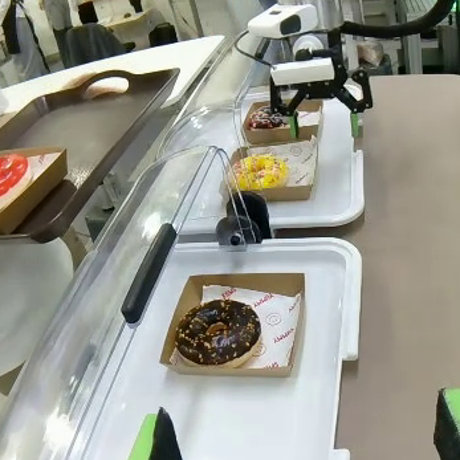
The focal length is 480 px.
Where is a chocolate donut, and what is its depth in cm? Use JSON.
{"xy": [218, 334], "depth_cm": 50.6}
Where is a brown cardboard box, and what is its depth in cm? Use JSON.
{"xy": [277, 284], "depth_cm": 55.7}
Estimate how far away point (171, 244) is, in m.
0.362
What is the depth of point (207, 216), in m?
0.682
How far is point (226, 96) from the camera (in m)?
0.592
